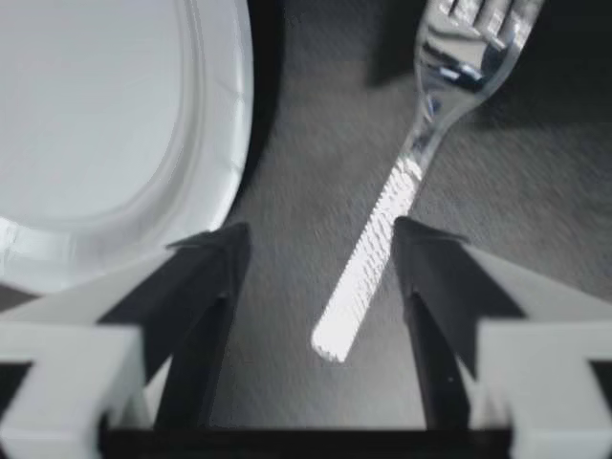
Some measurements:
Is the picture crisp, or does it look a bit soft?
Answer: A bit soft and blurry
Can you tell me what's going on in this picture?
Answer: A gripper's two dark fingers are open above a dark surface where a fork and a white plate are lying.
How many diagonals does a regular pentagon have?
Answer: Five
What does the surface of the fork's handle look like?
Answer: It looks pale and bright, with a fine, bumpy texture.
Quick one: how much further out is the plate at (97, 115) than the fork at (421, 163), in cm? Return JSON.
Answer: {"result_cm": 3.4}
